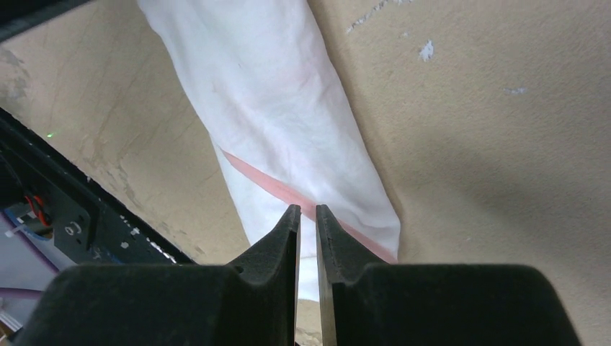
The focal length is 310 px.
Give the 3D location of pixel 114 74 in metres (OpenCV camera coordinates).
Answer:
(-0.126, -0.067, 0.199)

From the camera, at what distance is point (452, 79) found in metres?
0.126

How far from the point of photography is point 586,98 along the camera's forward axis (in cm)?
11.2

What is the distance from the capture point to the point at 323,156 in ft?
0.501

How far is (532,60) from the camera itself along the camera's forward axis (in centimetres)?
11.3

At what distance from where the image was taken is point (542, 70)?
0.113 m

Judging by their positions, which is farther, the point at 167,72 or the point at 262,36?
the point at 167,72

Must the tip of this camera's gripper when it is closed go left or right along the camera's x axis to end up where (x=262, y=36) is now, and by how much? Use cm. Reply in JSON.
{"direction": "left", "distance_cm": 1.9}

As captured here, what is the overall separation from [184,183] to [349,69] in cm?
14.4

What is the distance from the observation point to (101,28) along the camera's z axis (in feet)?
0.611

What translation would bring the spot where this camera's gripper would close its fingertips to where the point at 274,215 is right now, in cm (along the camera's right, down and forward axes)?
(-1.9, 0.6, 3.1)

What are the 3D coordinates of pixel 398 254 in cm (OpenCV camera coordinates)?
(4.9, 4.3, 17.7)

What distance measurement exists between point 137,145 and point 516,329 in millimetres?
245

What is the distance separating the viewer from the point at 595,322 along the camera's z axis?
5.91 inches

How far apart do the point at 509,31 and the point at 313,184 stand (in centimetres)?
10.4

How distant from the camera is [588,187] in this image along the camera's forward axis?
125 millimetres

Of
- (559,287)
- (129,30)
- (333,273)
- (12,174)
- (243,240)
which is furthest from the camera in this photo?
(12,174)

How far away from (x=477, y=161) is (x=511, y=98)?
29mm

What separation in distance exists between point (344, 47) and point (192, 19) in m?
0.074

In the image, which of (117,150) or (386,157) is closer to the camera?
(386,157)

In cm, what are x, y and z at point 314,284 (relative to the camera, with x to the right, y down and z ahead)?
(0.2, 6.3, 18.7)

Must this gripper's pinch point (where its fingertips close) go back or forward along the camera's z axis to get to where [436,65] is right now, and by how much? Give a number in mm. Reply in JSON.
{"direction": "back", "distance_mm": 23}

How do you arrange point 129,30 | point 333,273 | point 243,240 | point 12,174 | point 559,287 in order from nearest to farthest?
1. point 333,273
2. point 559,287
3. point 129,30
4. point 243,240
5. point 12,174

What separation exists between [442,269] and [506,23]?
0.116 metres

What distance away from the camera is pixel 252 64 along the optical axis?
143 millimetres

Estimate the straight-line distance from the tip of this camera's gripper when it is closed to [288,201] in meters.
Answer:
0.025

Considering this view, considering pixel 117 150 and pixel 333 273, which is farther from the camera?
pixel 117 150
